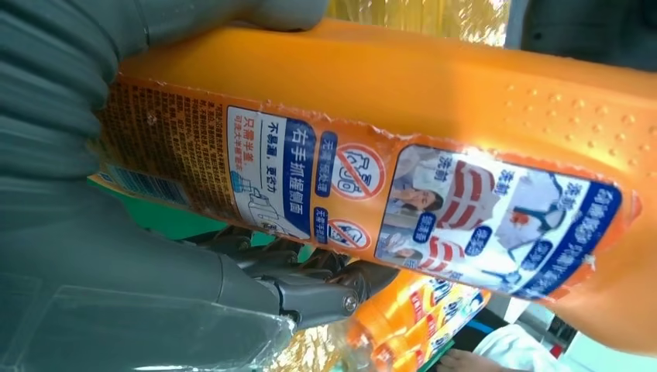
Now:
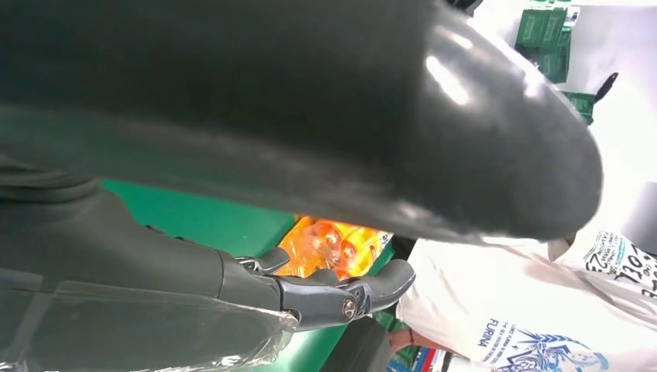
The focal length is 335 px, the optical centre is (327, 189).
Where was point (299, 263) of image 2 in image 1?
[316, 360]
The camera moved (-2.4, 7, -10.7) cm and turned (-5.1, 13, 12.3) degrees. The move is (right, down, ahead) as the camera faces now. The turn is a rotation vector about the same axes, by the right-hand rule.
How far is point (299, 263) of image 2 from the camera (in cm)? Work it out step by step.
Match in image 1: (316, 360)
Lens distortion: small
With the camera's turn undone = (316, 360) rotated by (5.1, -13, -12.3) degrees = (274, 334)
Shift in y = 334 - 263 = 71 px
Pixels from centre = 334 - 189 = 145 px
Depth = (focal length * move down - pixels from centre * move ahead) / shift = (335 * 7 - 145 * (-10.7)) / 71 = (2345 - (-1551.5)) / 71 = 3896.5 / 71 = 54.9 cm
